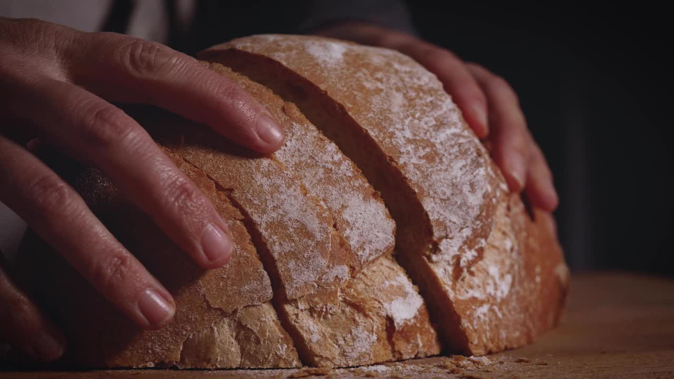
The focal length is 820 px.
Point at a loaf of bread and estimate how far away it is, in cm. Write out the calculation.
Location: (323, 229)
Opposite edges: (19, 261), (533, 213)
Size in the image = sqrt((533 - 19)**2 + (261 - 213)**2) = 516 px
Physical size ~ 23.0 cm
Depth = focal length * physical size / size in the image = 820 * 23.0 / 516 = 36.6 cm
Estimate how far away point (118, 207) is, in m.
0.352
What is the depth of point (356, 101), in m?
0.379
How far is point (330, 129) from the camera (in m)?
0.379
